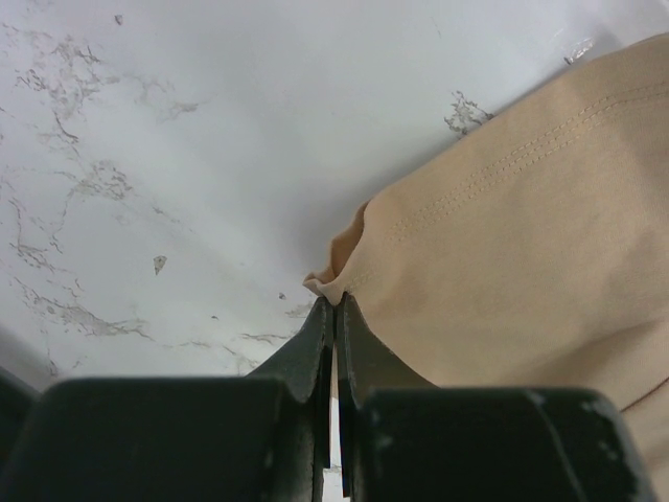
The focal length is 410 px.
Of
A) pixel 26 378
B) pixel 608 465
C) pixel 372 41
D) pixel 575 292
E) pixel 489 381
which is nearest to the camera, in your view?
pixel 608 465

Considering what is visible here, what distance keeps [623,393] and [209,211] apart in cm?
19.5

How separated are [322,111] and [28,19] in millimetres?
123

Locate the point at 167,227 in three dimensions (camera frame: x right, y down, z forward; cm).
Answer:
(-8.0, -1.2, 18.9)

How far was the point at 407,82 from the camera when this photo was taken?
0.149 meters

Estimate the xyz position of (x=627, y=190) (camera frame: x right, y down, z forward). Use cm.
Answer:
(10.6, -2.3, 15.0)

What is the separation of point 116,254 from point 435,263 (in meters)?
0.152

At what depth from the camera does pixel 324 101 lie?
0.156m

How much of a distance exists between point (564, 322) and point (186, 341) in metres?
0.181

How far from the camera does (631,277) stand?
0.527ft

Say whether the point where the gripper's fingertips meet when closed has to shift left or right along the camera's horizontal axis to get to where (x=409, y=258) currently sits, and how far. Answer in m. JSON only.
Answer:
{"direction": "right", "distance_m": 0.030}

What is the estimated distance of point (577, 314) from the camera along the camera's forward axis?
6.68 inches

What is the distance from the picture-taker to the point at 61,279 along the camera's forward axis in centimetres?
21.1

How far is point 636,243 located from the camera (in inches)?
6.15

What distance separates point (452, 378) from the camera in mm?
191

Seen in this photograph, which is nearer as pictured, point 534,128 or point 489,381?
point 534,128

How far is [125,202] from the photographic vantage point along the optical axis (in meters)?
0.187

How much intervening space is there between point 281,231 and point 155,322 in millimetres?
90

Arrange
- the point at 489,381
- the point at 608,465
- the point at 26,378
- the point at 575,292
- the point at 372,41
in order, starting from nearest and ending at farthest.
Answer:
1. the point at 608,465
2. the point at 372,41
3. the point at 575,292
4. the point at 489,381
5. the point at 26,378

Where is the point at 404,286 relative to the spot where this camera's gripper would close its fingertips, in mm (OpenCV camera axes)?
(28, -5, 23)

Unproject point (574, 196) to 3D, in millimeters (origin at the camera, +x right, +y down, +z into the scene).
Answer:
(88, -21, 153)

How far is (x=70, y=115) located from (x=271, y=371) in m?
0.163

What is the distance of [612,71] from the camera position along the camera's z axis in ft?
0.447

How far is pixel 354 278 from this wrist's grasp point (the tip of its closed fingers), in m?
0.015

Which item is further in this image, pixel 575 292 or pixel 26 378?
pixel 26 378

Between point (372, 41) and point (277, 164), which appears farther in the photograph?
point (277, 164)

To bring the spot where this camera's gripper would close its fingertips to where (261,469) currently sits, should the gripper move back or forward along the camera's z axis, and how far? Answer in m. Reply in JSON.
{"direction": "back", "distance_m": 0.117}
